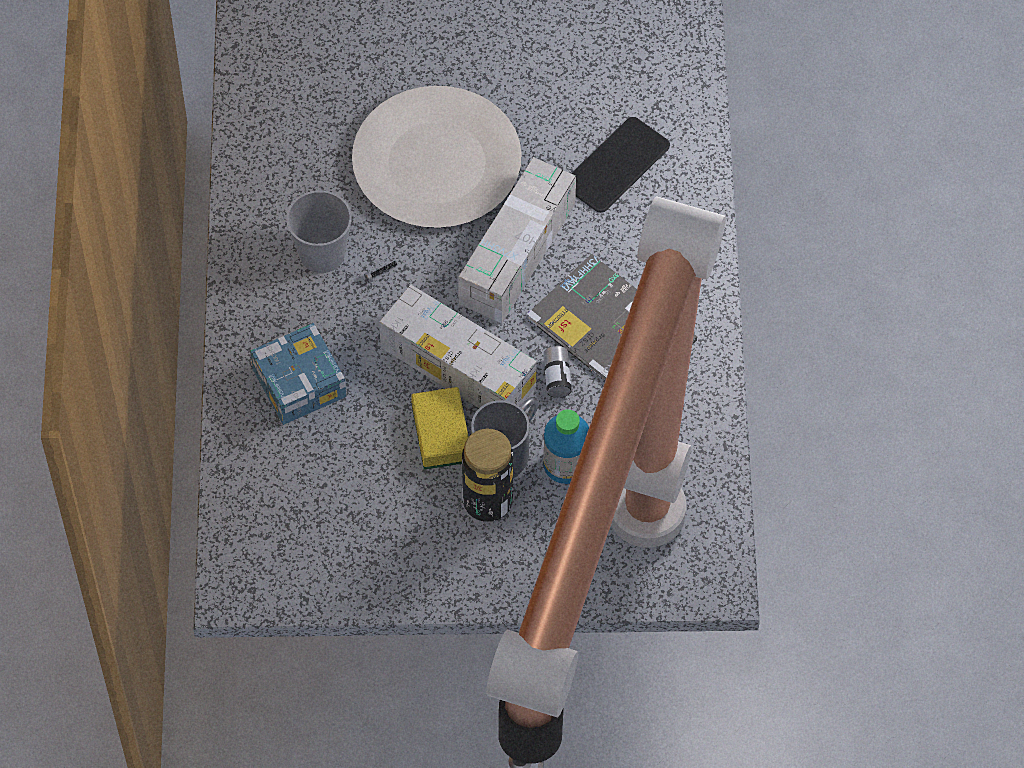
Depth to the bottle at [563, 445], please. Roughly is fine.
About 4.1 m

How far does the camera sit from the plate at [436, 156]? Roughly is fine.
About 4.4 m

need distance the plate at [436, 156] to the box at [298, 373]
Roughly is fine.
About 0.4 m

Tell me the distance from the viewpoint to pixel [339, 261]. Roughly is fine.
About 4.3 m

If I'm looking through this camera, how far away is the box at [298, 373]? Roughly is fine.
About 4.2 m

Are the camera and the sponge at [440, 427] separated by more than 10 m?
No

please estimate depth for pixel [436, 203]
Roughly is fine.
About 4.4 m

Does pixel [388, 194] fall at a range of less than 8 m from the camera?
Yes

